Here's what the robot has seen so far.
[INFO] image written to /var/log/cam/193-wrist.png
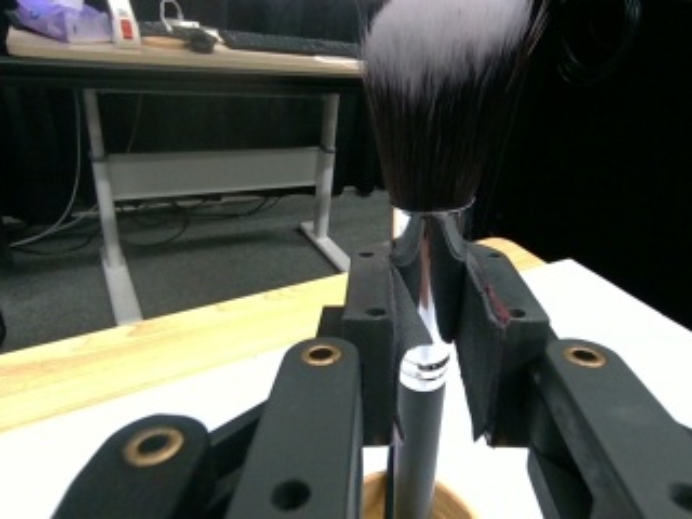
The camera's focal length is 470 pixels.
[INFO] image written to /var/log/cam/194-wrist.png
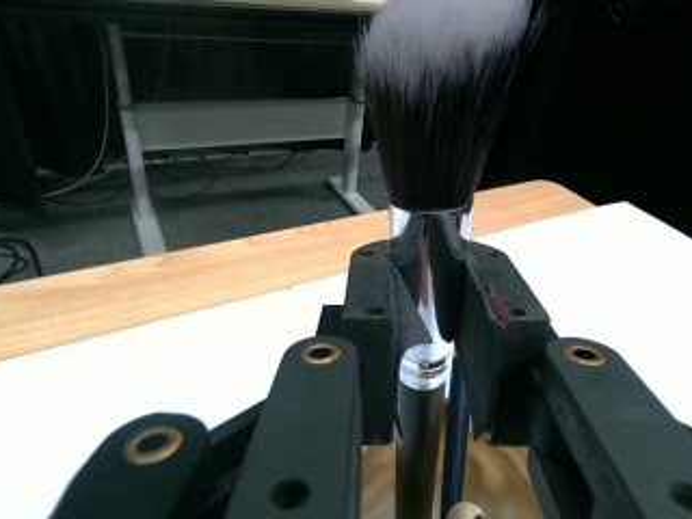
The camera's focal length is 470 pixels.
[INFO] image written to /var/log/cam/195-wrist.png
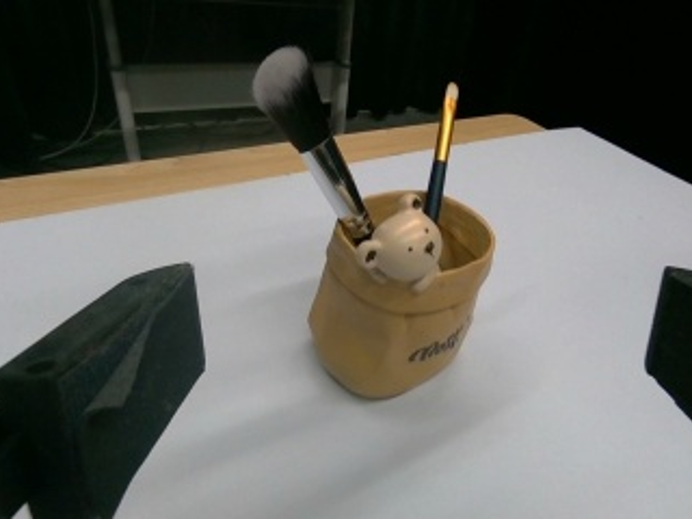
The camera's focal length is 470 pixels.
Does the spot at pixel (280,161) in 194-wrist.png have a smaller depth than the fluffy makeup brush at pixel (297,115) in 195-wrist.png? No.
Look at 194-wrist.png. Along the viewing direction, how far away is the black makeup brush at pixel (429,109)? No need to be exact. ~7cm.
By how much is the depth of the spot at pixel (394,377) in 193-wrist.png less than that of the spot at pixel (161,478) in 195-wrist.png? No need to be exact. 11cm.
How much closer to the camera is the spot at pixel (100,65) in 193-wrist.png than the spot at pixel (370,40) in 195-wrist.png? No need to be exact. 121cm.
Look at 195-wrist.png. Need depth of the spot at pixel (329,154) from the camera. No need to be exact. ~19cm.
